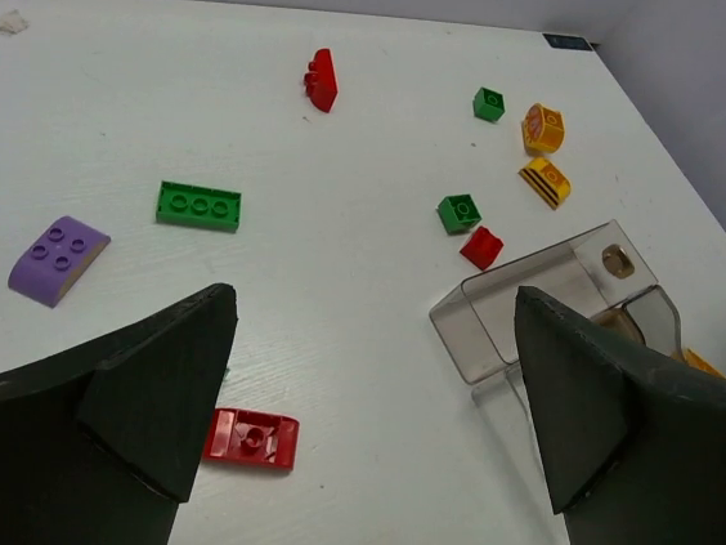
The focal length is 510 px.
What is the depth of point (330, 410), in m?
0.382
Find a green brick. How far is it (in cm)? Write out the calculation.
Pixel: (184, 204)
Opposite edges: (159, 201), (239, 212)
Apparent span = sqrt((239 - 159)^2 + (212 - 201)^2) = 81 px
True span ≈ 6.3 cm
Distance from the camera = focal length * true span / apparent span = 510 * 6.3 / 81 = 39.7 cm
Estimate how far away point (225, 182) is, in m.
0.445
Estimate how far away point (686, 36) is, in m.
0.801
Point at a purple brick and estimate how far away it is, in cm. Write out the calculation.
Pixel: (53, 264)
Opposite edges: (26, 295), (85, 225)
Apparent span = sqrt((85 - 26)^2 + (295 - 225)^2) = 92 px
True span ≈ 6.0 cm
Distance from the camera = focal length * true span / apparent span = 510 * 6.0 / 92 = 33.3 cm
